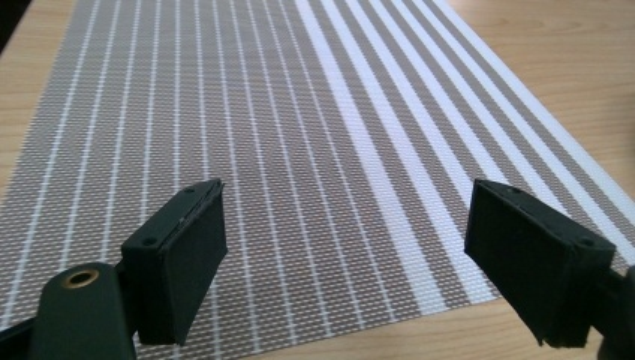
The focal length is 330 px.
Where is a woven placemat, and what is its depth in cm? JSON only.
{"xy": [346, 105], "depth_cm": 19.2}
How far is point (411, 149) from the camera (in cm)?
17.9
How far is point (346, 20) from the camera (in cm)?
25.4
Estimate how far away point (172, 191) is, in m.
0.141
